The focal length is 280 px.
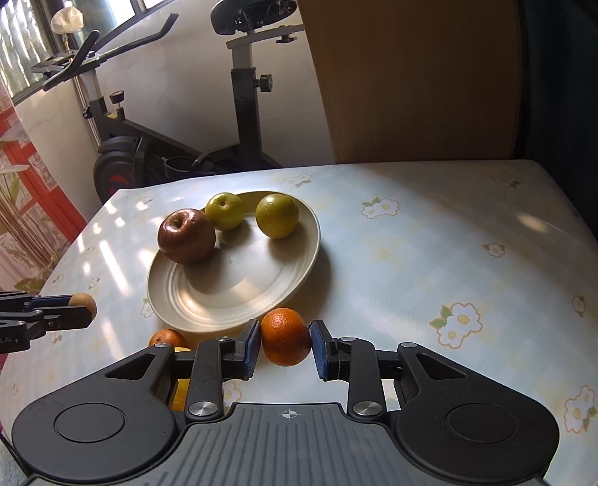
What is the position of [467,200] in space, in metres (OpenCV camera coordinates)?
(0.218, -0.074, 0.280)

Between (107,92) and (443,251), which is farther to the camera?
(107,92)

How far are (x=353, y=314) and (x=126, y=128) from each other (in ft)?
3.22

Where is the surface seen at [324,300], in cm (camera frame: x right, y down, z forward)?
(3.5, 3.4, 24.8)

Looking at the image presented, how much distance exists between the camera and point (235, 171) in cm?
87.3

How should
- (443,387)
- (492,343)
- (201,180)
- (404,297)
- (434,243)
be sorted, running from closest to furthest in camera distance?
(443,387)
(492,343)
(404,297)
(434,243)
(201,180)

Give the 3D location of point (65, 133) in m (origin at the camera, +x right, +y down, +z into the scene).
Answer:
(-1.031, -0.600, 0.894)

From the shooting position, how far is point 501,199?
26.6 cm

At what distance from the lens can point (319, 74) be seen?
0.33m

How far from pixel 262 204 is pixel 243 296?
0.10m

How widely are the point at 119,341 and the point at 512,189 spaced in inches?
20.94

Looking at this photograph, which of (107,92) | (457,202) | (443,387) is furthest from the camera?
(107,92)

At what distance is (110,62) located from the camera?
0.82 meters

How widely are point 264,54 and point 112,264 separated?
2.840 feet

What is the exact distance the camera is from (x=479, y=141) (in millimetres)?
331

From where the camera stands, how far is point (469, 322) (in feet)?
0.62

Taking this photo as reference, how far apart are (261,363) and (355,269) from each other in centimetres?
12.3

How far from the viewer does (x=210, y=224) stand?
0.30 meters

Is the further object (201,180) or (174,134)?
(174,134)

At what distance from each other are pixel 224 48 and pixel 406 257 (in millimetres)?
997

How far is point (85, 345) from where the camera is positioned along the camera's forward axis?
11.19 inches

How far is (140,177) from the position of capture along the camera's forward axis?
89.5cm

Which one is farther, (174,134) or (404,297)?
(174,134)
